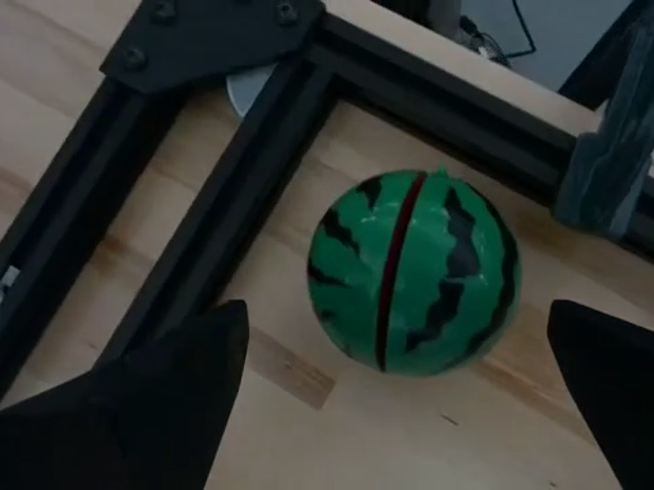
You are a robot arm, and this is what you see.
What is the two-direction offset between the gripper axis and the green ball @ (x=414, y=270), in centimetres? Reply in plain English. It needs 0.3 cm right and 1.3 cm up.
